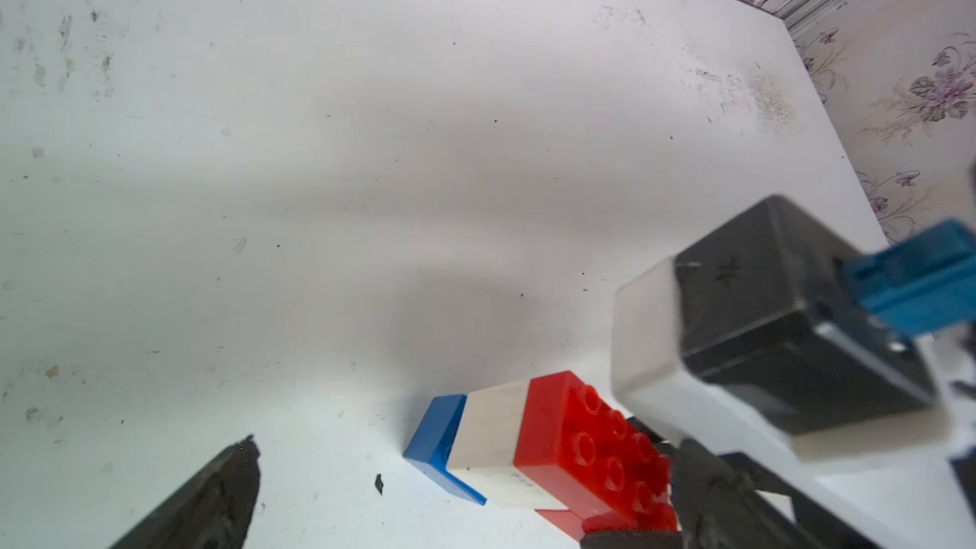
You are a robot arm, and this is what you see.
How far from the camera would you say the blue brick at (427, 453) is (m)? Digits only. 0.197
Give me the side offset to the blue brick at (427, 453), measured from the fingertips. [m] Digits only. Positive means right. -0.017
